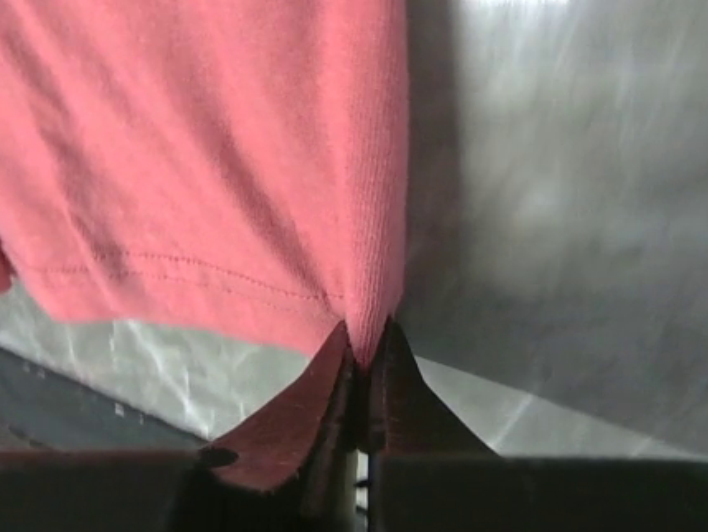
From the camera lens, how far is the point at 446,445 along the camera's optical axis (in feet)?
0.26

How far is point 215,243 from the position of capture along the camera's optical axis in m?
0.16

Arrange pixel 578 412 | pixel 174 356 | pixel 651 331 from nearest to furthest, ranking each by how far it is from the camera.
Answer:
pixel 651 331
pixel 578 412
pixel 174 356

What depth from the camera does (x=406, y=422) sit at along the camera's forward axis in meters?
0.09

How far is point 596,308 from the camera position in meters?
0.11

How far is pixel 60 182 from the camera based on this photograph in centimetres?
17.8

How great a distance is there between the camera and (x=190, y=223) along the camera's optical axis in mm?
159

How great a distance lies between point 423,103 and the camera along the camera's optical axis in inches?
4.22

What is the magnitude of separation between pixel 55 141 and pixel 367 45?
104mm

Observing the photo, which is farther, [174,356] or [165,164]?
[174,356]

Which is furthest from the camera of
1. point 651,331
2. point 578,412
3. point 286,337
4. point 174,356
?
point 174,356

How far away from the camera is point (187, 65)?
12.8 centimetres

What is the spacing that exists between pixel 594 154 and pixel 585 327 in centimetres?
3.7

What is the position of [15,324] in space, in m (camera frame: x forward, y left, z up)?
(0.285, 0.144, -0.025)

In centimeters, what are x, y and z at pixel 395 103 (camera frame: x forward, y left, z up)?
(10.4, -0.7, 2.6)

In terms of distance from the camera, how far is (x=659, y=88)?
8.5 centimetres

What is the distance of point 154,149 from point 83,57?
2.4 centimetres

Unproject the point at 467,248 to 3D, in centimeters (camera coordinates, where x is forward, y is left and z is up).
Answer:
(12.2, -2.2, 0.3)

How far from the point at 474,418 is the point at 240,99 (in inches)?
3.53

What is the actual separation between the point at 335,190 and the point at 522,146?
3.7 cm

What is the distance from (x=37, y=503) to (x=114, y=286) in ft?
0.56

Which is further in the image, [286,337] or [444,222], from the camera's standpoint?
[286,337]

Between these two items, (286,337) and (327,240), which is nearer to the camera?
(327,240)
